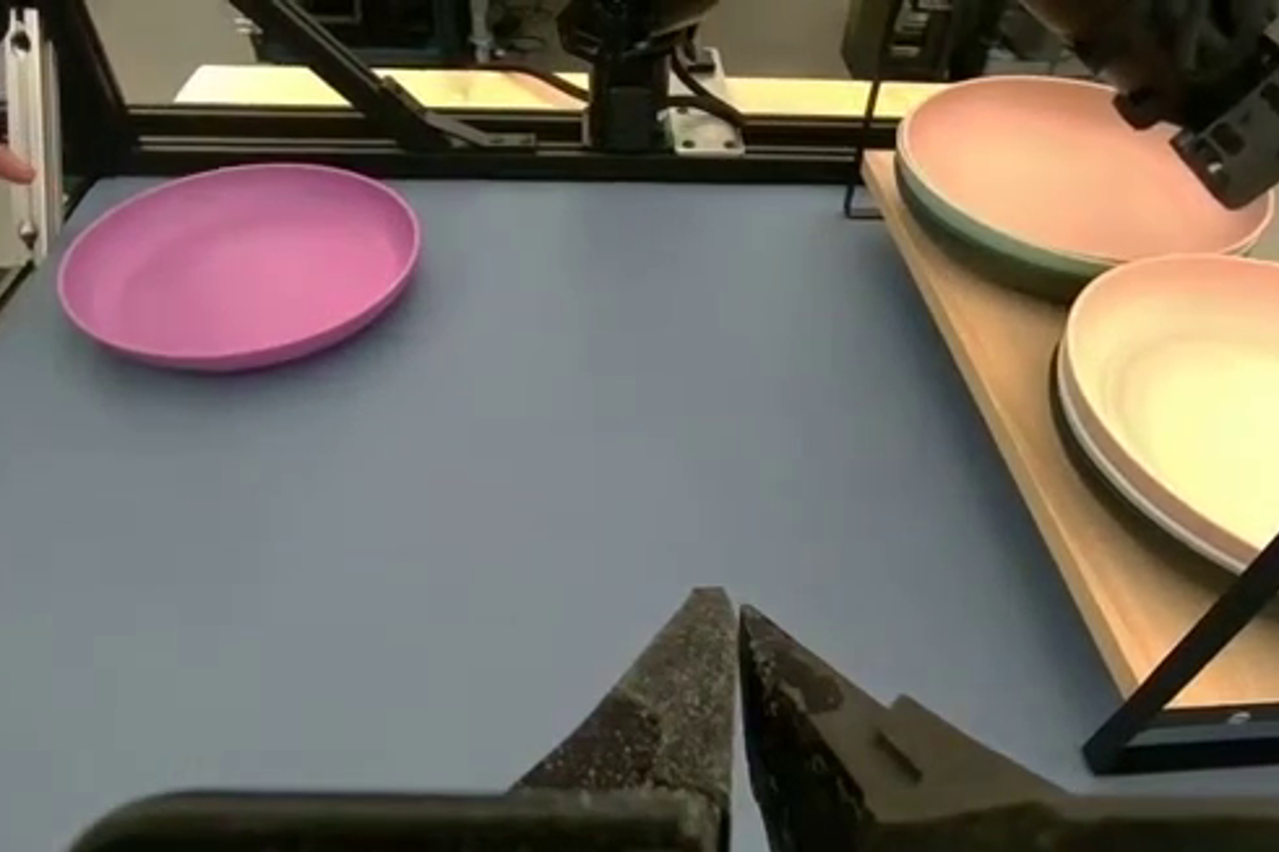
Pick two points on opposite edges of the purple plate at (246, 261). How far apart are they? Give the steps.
Physical size ≈ 18.9 cm
Opposite edges: (63, 267), (412, 267)
Apparent size = 412 − 63 = 349 px
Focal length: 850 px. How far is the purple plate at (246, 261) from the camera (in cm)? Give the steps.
Distance = focal length × physical size ÷ apparent size = 850 × 18.9 ÷ 349 = 46.0 cm
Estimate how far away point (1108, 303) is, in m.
0.351
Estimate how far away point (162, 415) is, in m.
0.416
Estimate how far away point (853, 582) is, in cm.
36.9
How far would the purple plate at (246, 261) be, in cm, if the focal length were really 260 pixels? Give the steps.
Distance = focal length × physical size ÷ apparent size = 260 × 18.9 ÷ 349 = 14.1 cm
